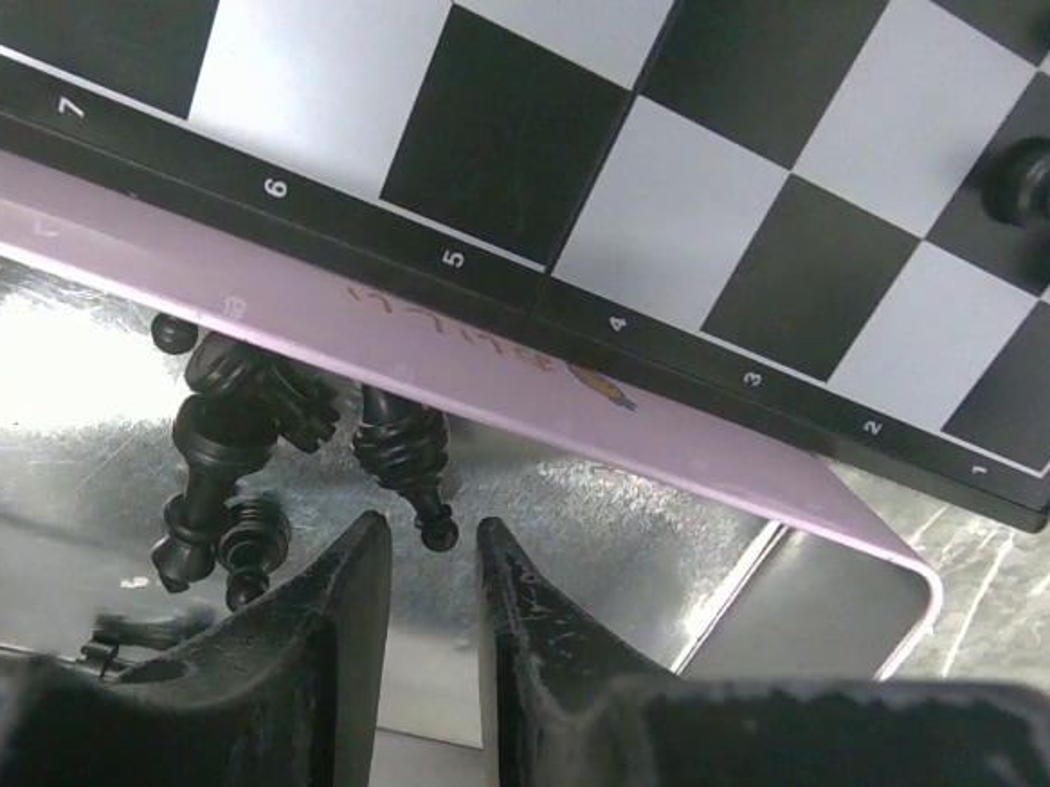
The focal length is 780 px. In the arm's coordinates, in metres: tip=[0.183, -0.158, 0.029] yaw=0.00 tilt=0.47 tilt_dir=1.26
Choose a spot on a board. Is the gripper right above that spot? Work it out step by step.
Board: at (658, 180)
Where the gripper would land: (425, 502)
Gap right in the image ≈ 0.041 m
Gap up in the image ≈ 0.063 m
Image right, in the arm's axes = (cos(yaw), sin(yaw)) = (cos(0.00), sin(0.00)) = (1.000, 0.000)
Image up, in the arm's axes = (-sin(yaw), cos(yaw)) = (0.000, 1.000)
Move = gap right × image right + gap up × image up = 0.041 × (1.000, 0.000) + 0.063 × (0.000, 1.000) = (0.041, 0.063) m
Goal = tip + move = (0.183, -0.158) + (0.041, 0.063) = (0.224, -0.095) m
Length of the move = √(0.041² + 0.063²) = 0.075 m
Lined up (within 0.02 m)? 0.075 ≥ 0.02, so no
